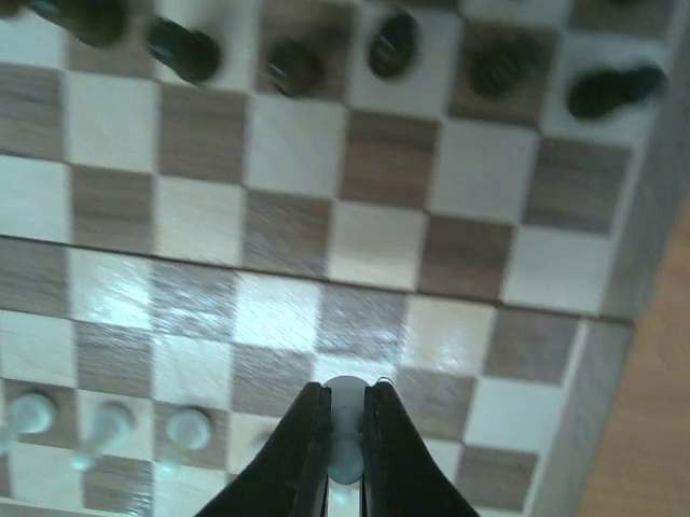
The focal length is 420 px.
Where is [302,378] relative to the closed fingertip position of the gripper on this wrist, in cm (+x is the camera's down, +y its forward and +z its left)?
(1.2, 6.4, 1.7)

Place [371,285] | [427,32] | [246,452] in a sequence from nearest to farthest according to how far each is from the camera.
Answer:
1. [427,32]
2. [371,285]
3. [246,452]

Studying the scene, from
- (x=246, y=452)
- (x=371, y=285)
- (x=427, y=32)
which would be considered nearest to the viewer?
(x=427, y=32)

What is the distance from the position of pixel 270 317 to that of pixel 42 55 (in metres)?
0.113

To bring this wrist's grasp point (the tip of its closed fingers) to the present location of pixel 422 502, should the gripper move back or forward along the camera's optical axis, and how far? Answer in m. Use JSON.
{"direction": "back", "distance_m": 0.044}

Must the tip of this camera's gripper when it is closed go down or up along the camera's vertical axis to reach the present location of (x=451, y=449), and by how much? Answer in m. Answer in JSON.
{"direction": "down", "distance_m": 0.042}

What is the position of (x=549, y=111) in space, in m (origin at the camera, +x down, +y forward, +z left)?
(-0.046, 0.132, -0.064)

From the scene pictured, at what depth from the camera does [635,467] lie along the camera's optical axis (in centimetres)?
19.2

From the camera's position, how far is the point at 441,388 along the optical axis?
0.158 meters

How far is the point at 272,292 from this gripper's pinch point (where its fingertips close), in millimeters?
65

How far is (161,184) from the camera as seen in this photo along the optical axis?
0.143 m

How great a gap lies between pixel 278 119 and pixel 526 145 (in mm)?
80

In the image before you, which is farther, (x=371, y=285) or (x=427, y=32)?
(x=371, y=285)

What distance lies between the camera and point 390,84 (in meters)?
0.132

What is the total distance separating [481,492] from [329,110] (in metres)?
0.159

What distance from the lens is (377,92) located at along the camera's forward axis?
133 mm

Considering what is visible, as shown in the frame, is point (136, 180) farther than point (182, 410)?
No

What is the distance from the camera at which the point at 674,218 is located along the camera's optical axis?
0.138 m

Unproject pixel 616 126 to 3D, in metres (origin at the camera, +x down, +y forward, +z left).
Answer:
(-0.042, 0.132, -0.086)

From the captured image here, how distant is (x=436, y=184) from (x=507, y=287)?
0.044m

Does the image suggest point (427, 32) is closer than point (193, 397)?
Yes

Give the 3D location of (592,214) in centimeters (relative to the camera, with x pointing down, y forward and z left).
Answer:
(-1.4, 13.9, -8.2)

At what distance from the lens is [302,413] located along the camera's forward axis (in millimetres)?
75

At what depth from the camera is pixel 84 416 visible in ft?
0.553

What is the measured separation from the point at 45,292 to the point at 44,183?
1.59 inches

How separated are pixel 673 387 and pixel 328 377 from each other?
151 millimetres

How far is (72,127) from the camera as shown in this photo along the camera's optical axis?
0.459 ft
